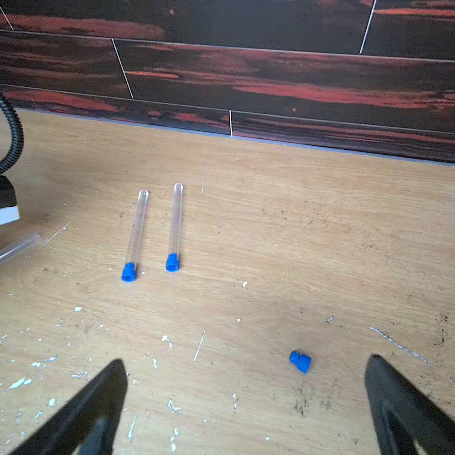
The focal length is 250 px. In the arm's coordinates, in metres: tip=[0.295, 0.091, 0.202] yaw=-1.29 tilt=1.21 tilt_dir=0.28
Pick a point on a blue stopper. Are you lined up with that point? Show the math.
Blue stopper: pixel (129, 271)
Where the gripper would land if it went straight down: (242, 435)
Offset right in the picture ≈ -0.146 m
Offset up in the picture ≈ 0.154 m
Picture right, in the arm's axes = (cos(yaw), sin(yaw)) = (cos(-1.29), sin(-1.29)) = (0.277, -0.961)
Picture up, in the arm's axes = (-sin(yaw), cos(yaw)) = (0.961, 0.277)
Move = offset right × picture right + offset up × picture up = -0.146 × (0.277, -0.961) + 0.154 × (0.961, 0.277) = (0.108, 0.183) m
Target = tip + move = (0.295, 0.091) + (0.108, 0.183) = (0.403, 0.274) m
Distance to move = √(0.108² + 0.183²) = 0.212 m
Lined up (within 0.02 m)? 0.212 ≥ 0.02, so no
